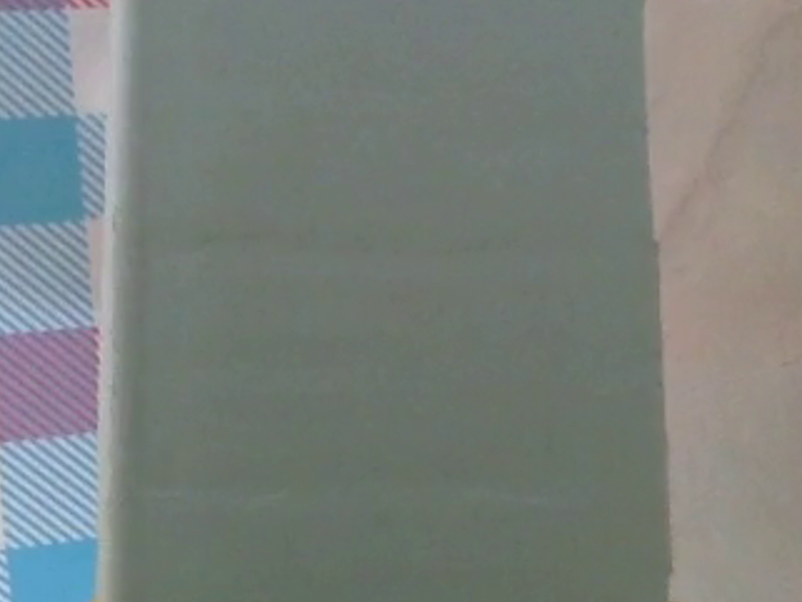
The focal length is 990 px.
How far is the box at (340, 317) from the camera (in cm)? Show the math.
True size ≈ 4.0 cm
Endpoints: (108, 317), (658, 317)
Size in pixels = 658 − 108 = 550 px
Depth = focal length × true size ÷ size in pixels = 990 × 4.0 ÷ 550 = 7.2 cm
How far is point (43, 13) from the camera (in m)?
0.801
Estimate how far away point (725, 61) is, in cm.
32.3
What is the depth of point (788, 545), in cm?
31.2
